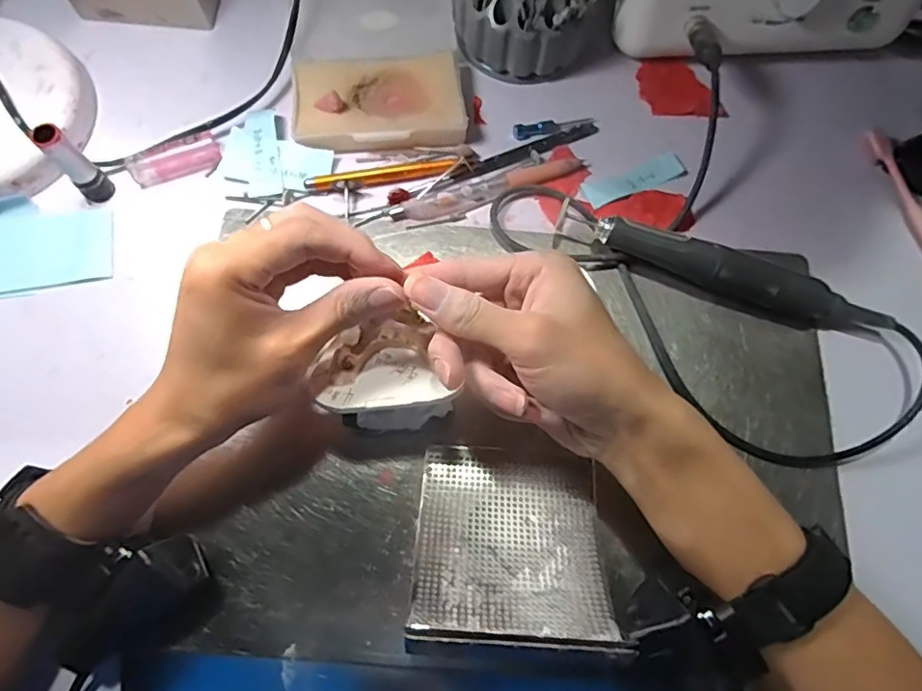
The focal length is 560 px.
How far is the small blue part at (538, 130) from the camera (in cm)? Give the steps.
Opposite edges: (512, 134), (558, 125)
Actual size across the view ≈ 3.4 cm
Size in the image = √((558 - 512)² + (134 - 125)²) = 47 px
Depth = focal length × actual size / size in the image = 560 × 3.4 / 47 = 40.5 cm
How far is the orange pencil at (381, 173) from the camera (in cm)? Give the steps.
Opposite edges: (305, 188), (455, 164)
Actual size across the view ≈ 10.6 cm
Size in the image = √((455 - 305)² + (188 - 164)²) = 152 px
Depth = focal length × actual size / size in the image = 560 × 10.6 / 152 = 39.1 cm
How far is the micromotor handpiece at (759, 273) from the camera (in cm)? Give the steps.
Opposite edges: (596, 227), (892, 329)
Actual size across the view ≈ 19.9 cm
Size in the image = √((892 - 596)² + (329 - 227)²) = 313 px
Depth = focal length × actual size / size in the image = 560 × 19.9 / 313 = 35.6 cm
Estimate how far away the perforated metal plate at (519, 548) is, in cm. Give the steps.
Opposite edges: (406, 633), (626, 634)
Actual size across the view ≈ 11.7 cm
Size in the image = √((626 - 406)² + (634 - 633)²) = 220 px
Depth = focal length × actual size / size in the image = 560 × 11.7 / 220 = 29.8 cm
